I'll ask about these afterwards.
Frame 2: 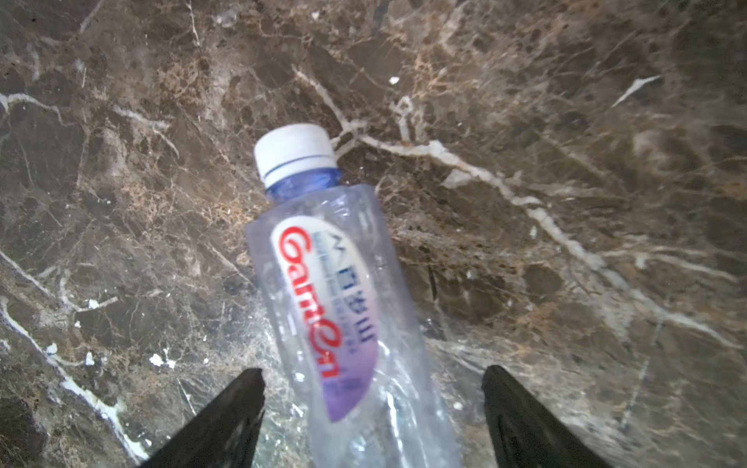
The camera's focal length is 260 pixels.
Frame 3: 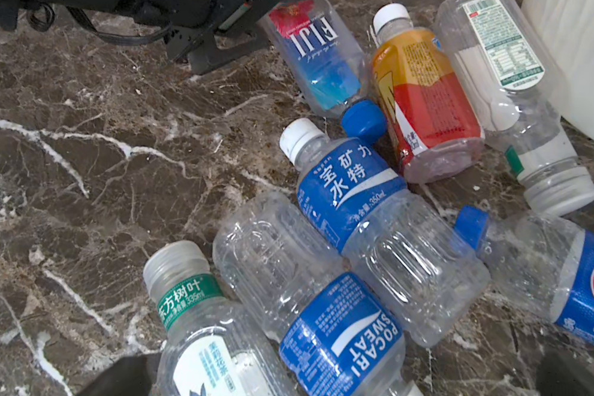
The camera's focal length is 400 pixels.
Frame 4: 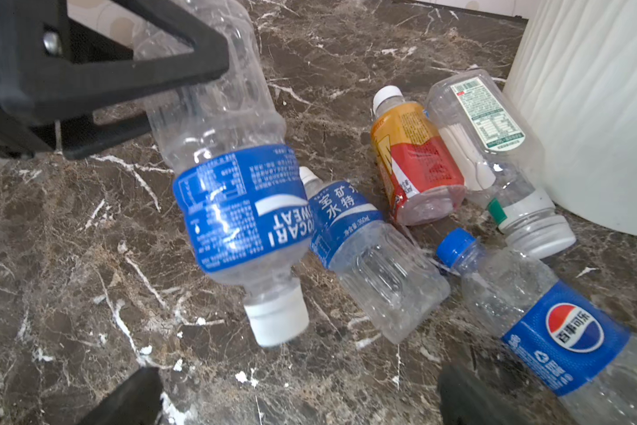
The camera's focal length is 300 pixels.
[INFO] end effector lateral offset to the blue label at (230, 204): Left 28 mm
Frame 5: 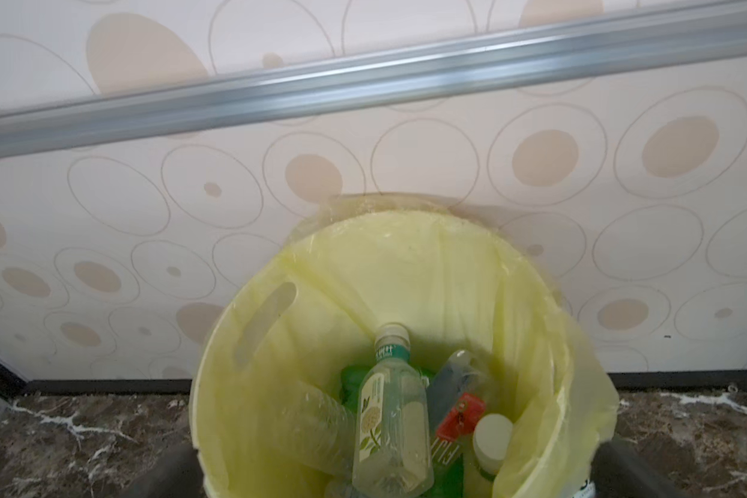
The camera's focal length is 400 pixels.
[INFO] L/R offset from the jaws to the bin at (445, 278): Right 53 mm
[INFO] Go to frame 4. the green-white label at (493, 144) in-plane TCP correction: Right 158 mm / up 24 mm
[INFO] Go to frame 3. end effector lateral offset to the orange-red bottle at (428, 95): Right 61 mm
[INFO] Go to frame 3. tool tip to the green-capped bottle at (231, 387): 150 mm
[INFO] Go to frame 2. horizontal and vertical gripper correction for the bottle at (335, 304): Left 11 mm / up 30 mm
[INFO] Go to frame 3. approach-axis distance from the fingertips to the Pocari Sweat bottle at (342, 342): 84 mm
